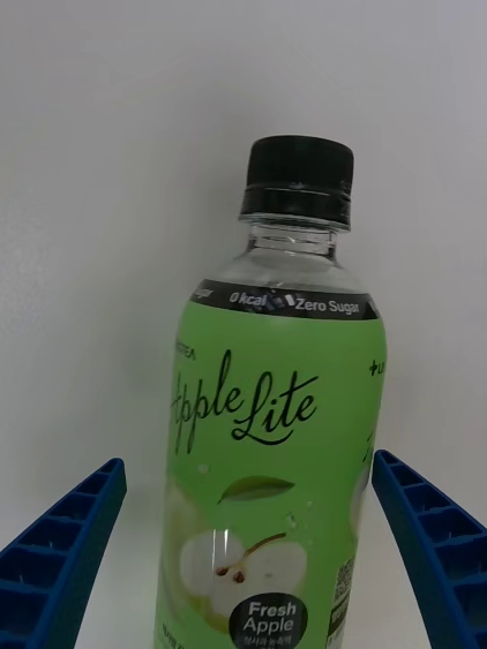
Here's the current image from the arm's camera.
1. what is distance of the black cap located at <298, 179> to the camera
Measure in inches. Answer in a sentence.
The black cap located at <298, 179> sits 4.7 inches from the camera.
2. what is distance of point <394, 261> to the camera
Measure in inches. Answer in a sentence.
Point <394, 261> sits 7.4 inches from the camera.
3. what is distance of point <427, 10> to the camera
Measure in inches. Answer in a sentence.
Point <427, 10> sits 6.9 inches from the camera.
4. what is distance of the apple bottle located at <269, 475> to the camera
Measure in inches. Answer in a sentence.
The apple bottle located at <269, 475> sits 4.4 inches from the camera.
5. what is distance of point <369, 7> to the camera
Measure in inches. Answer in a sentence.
Point <369, 7> sits 6.5 inches from the camera.
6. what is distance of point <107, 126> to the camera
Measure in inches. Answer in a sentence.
Point <107, 126> sits 5.6 inches from the camera.
